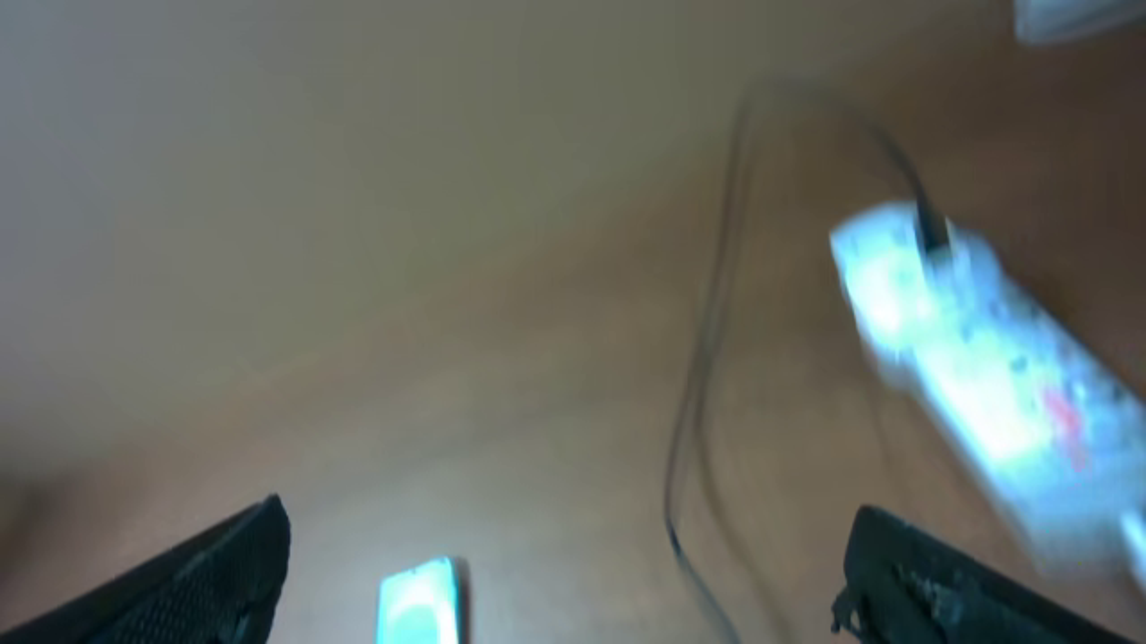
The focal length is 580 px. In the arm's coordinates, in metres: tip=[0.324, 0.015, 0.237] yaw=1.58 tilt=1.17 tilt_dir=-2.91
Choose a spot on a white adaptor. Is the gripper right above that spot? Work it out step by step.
White adaptor: pixel (1041, 417)
Where the gripper would land: below the picture
Error right in the picture ~ 0.130 m
Error up in the picture ~ 0.102 m
Picture right, in the arm's axes = (cos(yaw), sin(yaw)) = (cos(1.58), sin(1.58)) = (-0.009, 1.000)
Picture up, in the arm's axes = (-sin(yaw), cos(yaw)) = (-1.000, -0.009)
Move = error right * picture right + error up * picture up = 0.130 * (-0.009, 1.000) + 0.102 * (-1.000, -0.009) = (-0.103, 0.129) m
Target = tip + move = (0.324, 0.015) + (-0.103, 0.129) = (0.221, 0.144) m
Distance to move = sqrt((-0.103)**2 + 0.129**2) = 0.165 m
Lined up (within 0.02 m)? 0.165 >= 0.02, so no
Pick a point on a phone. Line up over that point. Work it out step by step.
Phone: pixel (419, 593)
Where the gripper would land: below the picture
Error right in the picture ~ -0.244 m
Error up in the picture ~ 0.074 m
Picture right, in the arm's axes = (cos(yaw), sin(yaw)) = (cos(1.58), sin(1.58)) = (-0.009, 1.000)
Picture up, in the arm's axes = (-sin(yaw), cos(yaw)) = (-1.000, -0.009)
Move = error right * picture right + error up * picture up = -0.244 * (-0.009, 1.000) + 0.074 * (-1.000, -0.009) = (-0.072, -0.245) m
Target = tip + move = (0.324, 0.015) + (-0.072, -0.245) = (0.252, -0.230) m
Distance to move = sqrt((-0.072)**2 + (-0.245)**2) = 0.255 m
Lined up before moving (within 0.02 m)? 0.255 >= 0.02, so no
